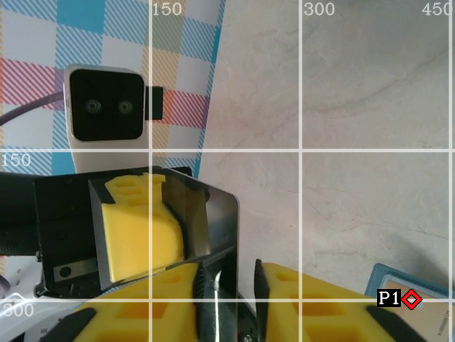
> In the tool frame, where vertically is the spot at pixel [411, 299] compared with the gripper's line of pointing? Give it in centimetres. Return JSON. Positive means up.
{"up_cm": -14.1}
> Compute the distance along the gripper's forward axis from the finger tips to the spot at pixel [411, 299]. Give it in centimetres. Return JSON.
{"answer_cm": 10.7}
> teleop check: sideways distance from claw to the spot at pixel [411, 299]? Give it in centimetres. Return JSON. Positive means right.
{"right_cm": 16.7}
